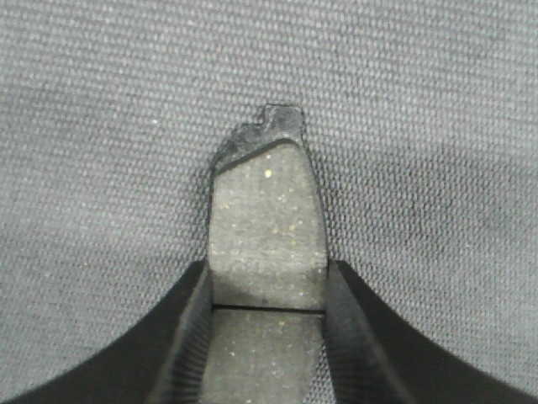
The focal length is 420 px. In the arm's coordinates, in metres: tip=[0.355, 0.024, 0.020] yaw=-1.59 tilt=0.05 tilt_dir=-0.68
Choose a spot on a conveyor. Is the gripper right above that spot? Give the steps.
Conveyor: at (100, 126)
Where the gripper would land: (268, 292)
Offset right in the image ~ -0.050 m
Offset up in the image ~ 0.043 m
Image right, in the arm's axes = (cos(yaw), sin(yaw)) = (cos(-1.59), sin(-1.59)) = (-0.019, -1.000)
Image up, in the arm's axes = (-sin(yaw), cos(yaw)) = (1.000, -0.019)
Move = offset right * image right + offset up * image up = -0.050 * (-0.019, -1.000) + 0.043 * (1.000, -0.019) = (0.044, 0.049) m
Target = tip + move = (0.355, 0.024) + (0.044, 0.049) = (0.399, 0.073) m
Length of the move = sqrt(0.044**2 + 0.049**2) = 0.066 m
Lined up (within 0.02 m)? 0.066 >= 0.02, so no
